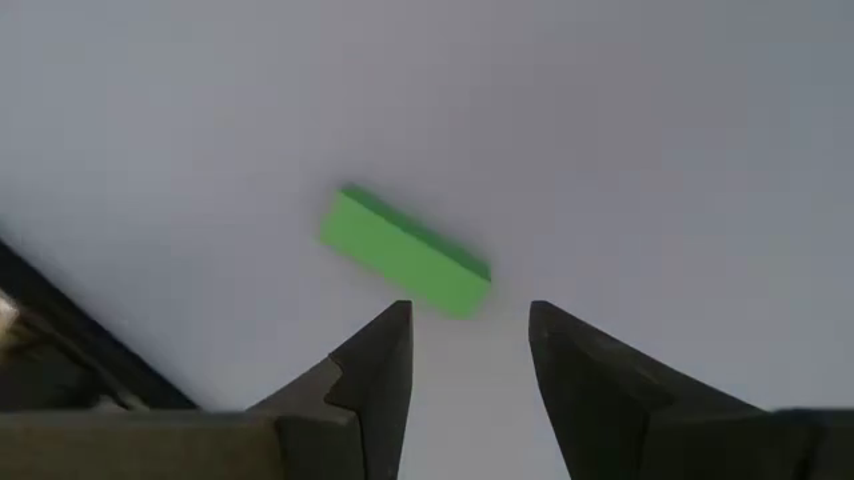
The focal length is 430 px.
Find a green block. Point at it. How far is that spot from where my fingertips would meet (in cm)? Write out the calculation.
Where the fingertips would meet: at (470, 319), depth: about 11.0 cm
Green block: at (371, 234), depth: about 18.3 cm
Ahead = object depth - fingertip depth = 18.3 - 11.0 = 7.3 cm
Right of the fingertips: about -3.5 cm
Down from the fingertips: about -2.3 cm
Total distance = sqrt(ahead^2 + right^2 + down^2) = sqrt(7.3^2 + (-3.5)^2 + (-2.3)^2) = 8.4 cm
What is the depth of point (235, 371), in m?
0.219
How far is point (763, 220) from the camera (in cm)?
16.7
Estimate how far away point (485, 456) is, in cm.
22.4
